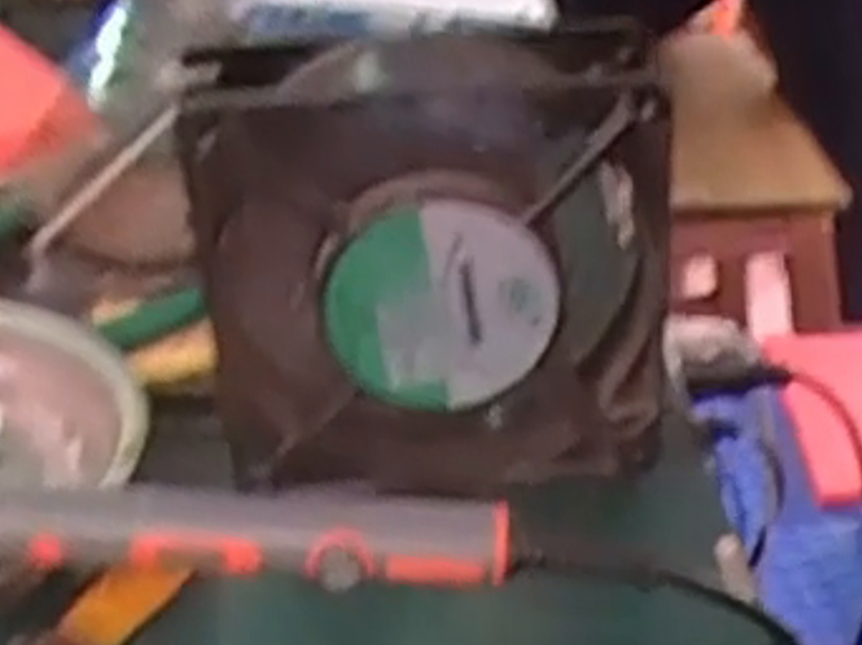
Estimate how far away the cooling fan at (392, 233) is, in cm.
40.8
